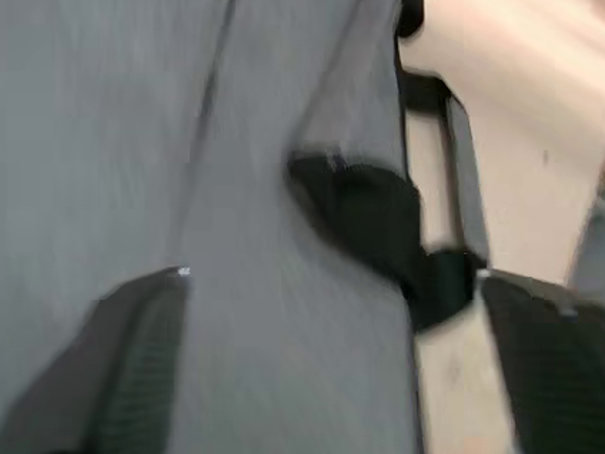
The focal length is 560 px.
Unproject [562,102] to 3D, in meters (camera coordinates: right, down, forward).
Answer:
(0.157, -0.075, 0.341)

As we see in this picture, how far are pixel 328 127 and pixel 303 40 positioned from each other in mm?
81

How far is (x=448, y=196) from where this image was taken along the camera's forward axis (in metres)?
0.263

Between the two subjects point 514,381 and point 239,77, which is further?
point 239,77

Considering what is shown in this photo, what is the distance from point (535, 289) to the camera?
8.7 centimetres

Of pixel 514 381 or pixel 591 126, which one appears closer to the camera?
pixel 514 381

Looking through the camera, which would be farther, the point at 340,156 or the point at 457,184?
the point at 457,184

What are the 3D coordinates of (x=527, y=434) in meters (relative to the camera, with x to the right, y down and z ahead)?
(0.033, 0.031, 0.083)

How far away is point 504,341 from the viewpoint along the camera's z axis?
93 millimetres

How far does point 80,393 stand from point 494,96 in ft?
1.001

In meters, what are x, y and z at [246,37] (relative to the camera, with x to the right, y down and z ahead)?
(-0.023, -0.076, 0.225)

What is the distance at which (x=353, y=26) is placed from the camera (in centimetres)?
24.8

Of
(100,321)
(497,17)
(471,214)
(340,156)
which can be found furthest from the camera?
(497,17)

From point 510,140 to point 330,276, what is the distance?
0.533 feet

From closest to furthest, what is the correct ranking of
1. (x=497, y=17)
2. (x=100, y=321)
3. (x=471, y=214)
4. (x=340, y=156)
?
(x=100, y=321), (x=340, y=156), (x=471, y=214), (x=497, y=17)

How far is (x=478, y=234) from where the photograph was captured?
0.250 metres

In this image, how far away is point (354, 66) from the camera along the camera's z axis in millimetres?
226

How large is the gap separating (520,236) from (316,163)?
5.36 inches

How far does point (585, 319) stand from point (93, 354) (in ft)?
0.210

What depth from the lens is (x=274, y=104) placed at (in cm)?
21.0

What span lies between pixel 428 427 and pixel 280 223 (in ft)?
0.273

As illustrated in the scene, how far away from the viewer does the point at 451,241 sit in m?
0.245

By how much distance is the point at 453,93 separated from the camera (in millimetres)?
305
